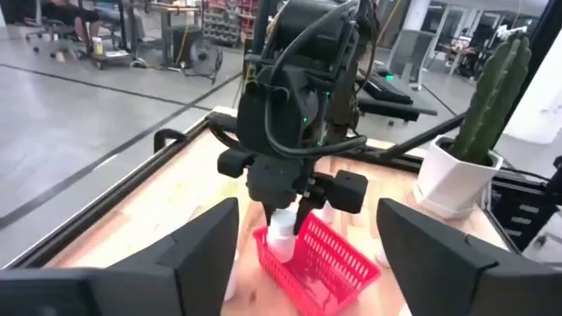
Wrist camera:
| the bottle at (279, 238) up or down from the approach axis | down |
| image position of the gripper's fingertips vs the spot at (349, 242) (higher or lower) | higher |
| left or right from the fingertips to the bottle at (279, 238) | left |
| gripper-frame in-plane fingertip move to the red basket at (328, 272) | 0.05 metres to the right, 0.21 metres down |
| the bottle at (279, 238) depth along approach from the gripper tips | 0.21 metres |
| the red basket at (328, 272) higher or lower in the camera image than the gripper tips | lower |
